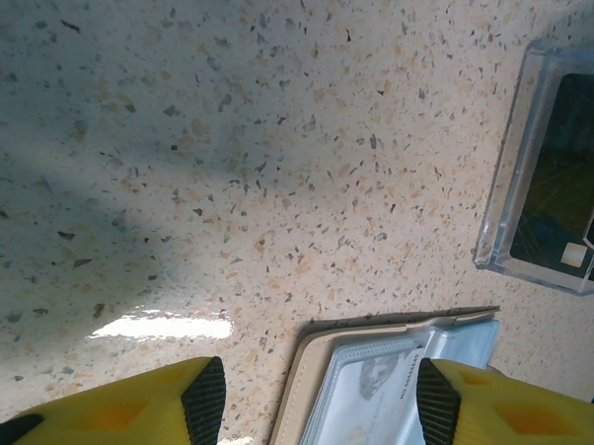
How long is a straight line from the fingertips to the beige cover at (312, 357) (cm)?
5.3
